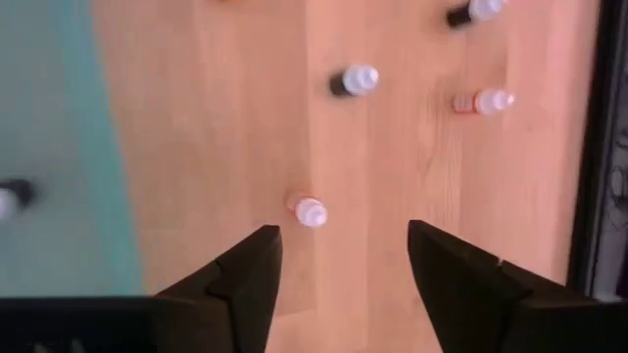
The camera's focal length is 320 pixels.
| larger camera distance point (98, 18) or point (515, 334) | point (98, 18) |
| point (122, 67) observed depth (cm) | 19 |
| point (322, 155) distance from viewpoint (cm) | 24 |
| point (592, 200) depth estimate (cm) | 34 |
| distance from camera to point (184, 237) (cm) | 22 |
